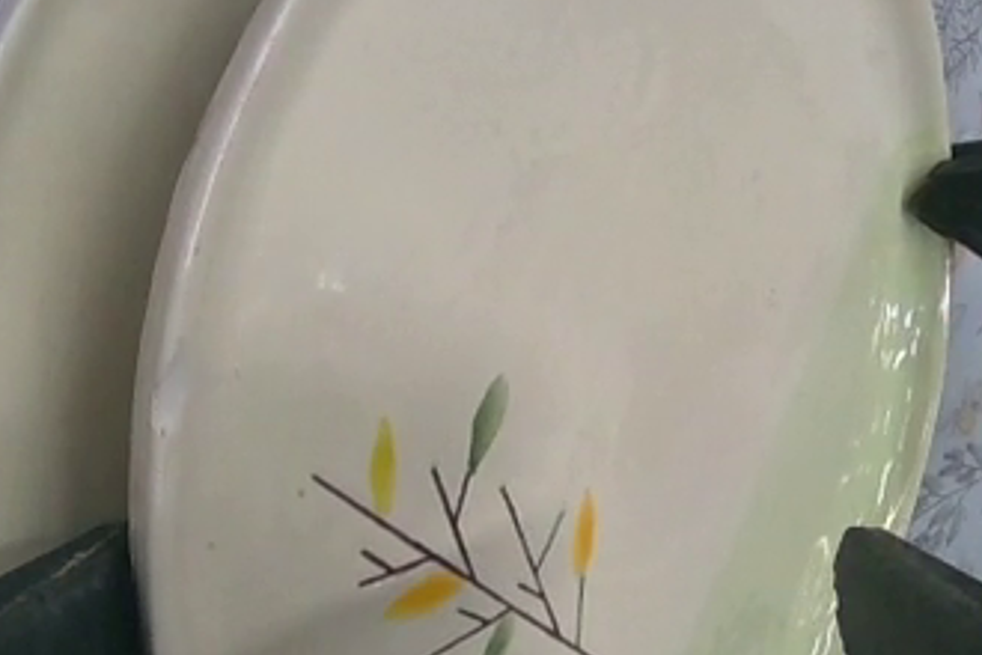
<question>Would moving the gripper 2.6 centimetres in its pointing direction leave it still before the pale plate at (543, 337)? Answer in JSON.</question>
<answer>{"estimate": true}</answer>
